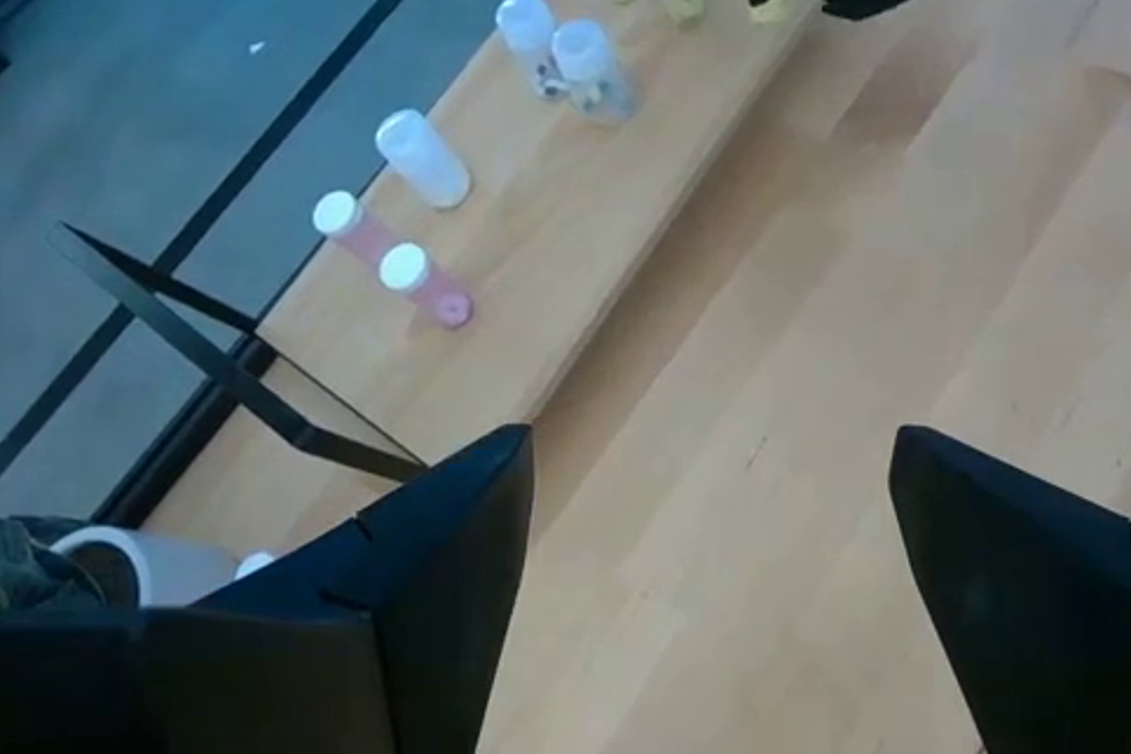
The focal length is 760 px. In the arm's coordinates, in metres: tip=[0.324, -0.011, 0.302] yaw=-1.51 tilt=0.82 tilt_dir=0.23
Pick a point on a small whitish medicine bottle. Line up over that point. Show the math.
Small whitish medicine bottle: pixel (413, 146)
Where the gripper would land: (778, 639)
Gap right in the picture ≈ -0.184 m
Gap up in the picture ≈ 0.264 m
Picture right, in the arm's axes = (cos(yaw), sin(yaw)) = (cos(-1.51), sin(-1.51)) = (0.061, -0.998)
Picture up, in the arm's axes = (-sin(yaw), cos(yaw)) = (0.998, 0.061)
Move = gap right · picture right + gap up · picture up = -0.184 · (0.061, -0.998) + 0.264 · (0.998, 0.061) = (0.252, 0.200) m
Goal = tip + move = (0.324, -0.011) + (0.252, 0.200) = (0.576, 0.189) m
Length of the move = √(0.252² + 0.200²) = 0.322 m
Lined up before the move (within 0.02 m)? 0.322 ≥ 0.02, so no
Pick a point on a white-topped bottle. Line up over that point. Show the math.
White-topped bottle: pixel (413, 277)
Where the gripper would land: (778, 639)
Gap right in the picture ≈ -0.171 m
Gap up in the picture ≈ 0.172 m
Picture right, in the arm's axes = (cos(yaw), sin(yaw)) = (cos(-1.51), sin(-1.51)) = (0.061, -0.998)
Picture up, in the arm's axes = (-sin(yaw), cos(yaw)) = (0.998, 0.061)
Move = gap right · picture right + gap up · picture up = -0.171 · (0.061, -0.998) + 0.172 · (0.998, 0.061) = (0.161, 0.181) m
Goal = tip + move = (0.324, -0.011) + (0.161, 0.181) = (0.485, 0.170) m
Length of the move = √(0.161² + 0.181²) = 0.242 m
Lined up before the move (within 0.02 m)? 0.242 ≥ 0.02, so no
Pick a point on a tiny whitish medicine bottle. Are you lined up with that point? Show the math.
Tiny whitish medicine bottle: pixel (677, 1)
Where the gripper would land: (778, 639)
Gap right in the picture ≈ -0.029 m
Gap up in the picture ≈ 0.363 m
Picture right, in the arm's axes = (cos(yaw), sin(yaw)) = (cos(-1.51), sin(-1.51)) = (0.061, -0.998)
Picture up, in the arm's axes = (-sin(yaw), cos(yaw)) = (0.998, 0.061)
Move = gap right · picture right + gap up · picture up = -0.029 · (0.061, -0.998) + 0.363 · (0.998, 0.061) = (0.361, 0.051) m
Goal = tip + move = (0.324, -0.011) + (0.361, 0.051) = (0.685, 0.040) m
Length of the move = √(0.361² + 0.051²) = 0.365 m
Lined up (within 0.02 m)? 0.365 ≥ 0.02, so no
